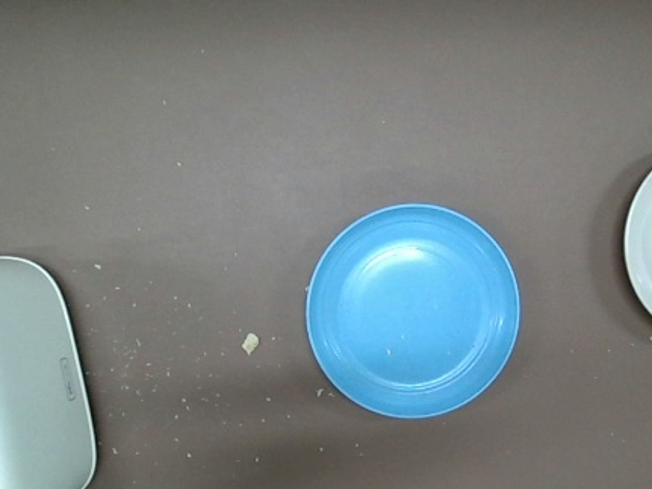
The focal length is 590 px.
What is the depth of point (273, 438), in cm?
56.4
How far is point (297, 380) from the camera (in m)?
0.561
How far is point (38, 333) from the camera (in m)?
0.472
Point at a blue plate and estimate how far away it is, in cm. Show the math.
Position in the image: (413, 294)
Edge pixels: (306, 311), (519, 311)
Size in the image = 519 - 306 = 213 px
True size ≈ 19.8 cm
Depth = focal length * true size / size in the image = 590 * 19.8 / 213 = 54.8 cm
